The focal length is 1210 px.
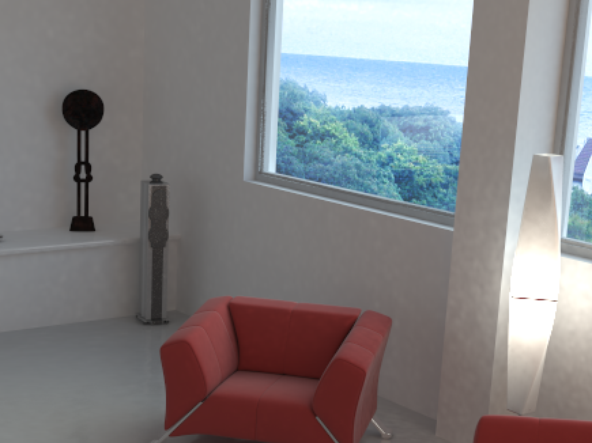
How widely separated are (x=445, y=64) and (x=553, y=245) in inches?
66.3

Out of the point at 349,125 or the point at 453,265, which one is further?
the point at 349,125

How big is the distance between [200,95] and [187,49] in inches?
15.8

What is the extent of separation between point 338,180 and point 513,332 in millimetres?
2347

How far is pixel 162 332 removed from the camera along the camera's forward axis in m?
9.23

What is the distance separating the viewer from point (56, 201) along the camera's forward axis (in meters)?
9.78

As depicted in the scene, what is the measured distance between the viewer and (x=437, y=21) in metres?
7.51

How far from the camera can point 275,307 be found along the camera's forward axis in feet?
23.5

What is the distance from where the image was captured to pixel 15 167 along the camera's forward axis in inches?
375

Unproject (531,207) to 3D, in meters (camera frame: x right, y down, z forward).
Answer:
(1.19, -0.07, 6.25)

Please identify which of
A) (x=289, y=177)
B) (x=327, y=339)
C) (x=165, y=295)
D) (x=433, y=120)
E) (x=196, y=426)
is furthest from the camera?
(x=165, y=295)

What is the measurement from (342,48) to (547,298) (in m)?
2.69

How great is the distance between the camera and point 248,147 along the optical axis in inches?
355

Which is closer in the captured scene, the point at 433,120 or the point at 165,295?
the point at 433,120

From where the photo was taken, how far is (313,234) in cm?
840

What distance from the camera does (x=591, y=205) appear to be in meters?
6.67

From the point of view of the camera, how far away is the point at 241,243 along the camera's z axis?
359 inches

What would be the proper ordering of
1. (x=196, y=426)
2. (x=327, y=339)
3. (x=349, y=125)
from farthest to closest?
(x=349, y=125) > (x=327, y=339) > (x=196, y=426)

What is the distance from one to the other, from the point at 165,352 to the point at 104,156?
373cm

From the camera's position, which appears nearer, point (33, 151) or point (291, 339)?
point (291, 339)

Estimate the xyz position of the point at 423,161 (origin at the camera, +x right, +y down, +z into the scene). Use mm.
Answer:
(793, -371, 7677)

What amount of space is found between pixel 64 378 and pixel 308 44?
2851mm

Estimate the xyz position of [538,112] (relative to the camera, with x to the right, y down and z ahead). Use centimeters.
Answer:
(130, -58, 669)
